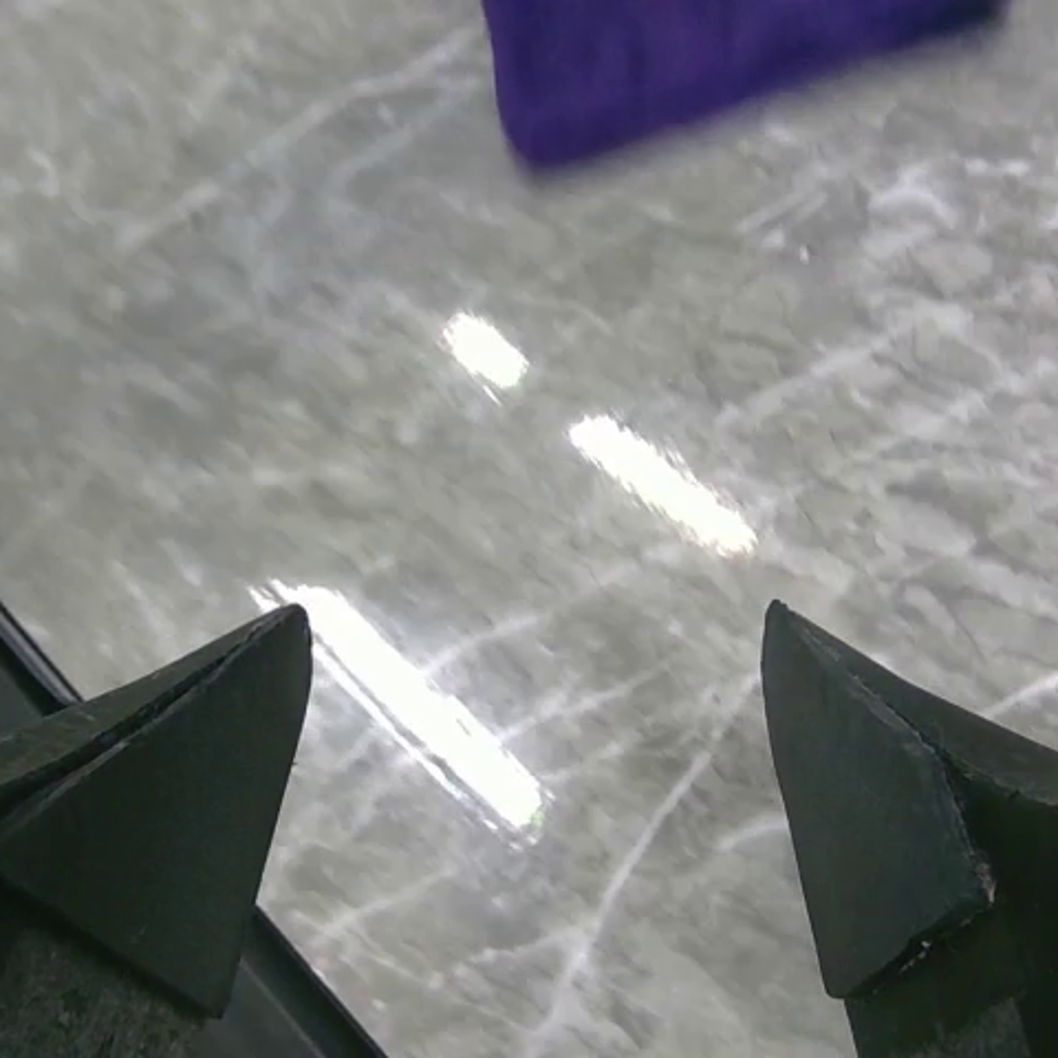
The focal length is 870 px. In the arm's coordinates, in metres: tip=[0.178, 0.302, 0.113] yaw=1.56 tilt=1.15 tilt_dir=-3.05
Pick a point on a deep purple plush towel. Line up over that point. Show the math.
Deep purple plush towel: pixel (596, 76)
Spot straight below the gripper: (628, 681)
Offset right in the picture ~ -0.006 m
Offset up in the picture ~ 0.200 m
Picture right, in the arm's axes = (cos(yaw), sin(yaw)) = (cos(1.56), sin(1.56)) = (0.011, 1.000)
Picture up, in the arm's axes = (-sin(yaw), cos(yaw)) = (-1.000, 0.011)
Move = offset right * picture right + offset up * picture up = -0.006 * (0.011, 1.000) + 0.200 * (-1.000, 0.011) = (-0.200, -0.004) m
Goal = tip + move = (0.178, 0.302) + (-0.200, -0.004) = (-0.022, 0.298) m
Length of the move = sqrt((-0.200)**2 + (-0.004)**2) = 0.200 m
Already lined up (within 0.02 m)? 0.200 >= 0.02, so no
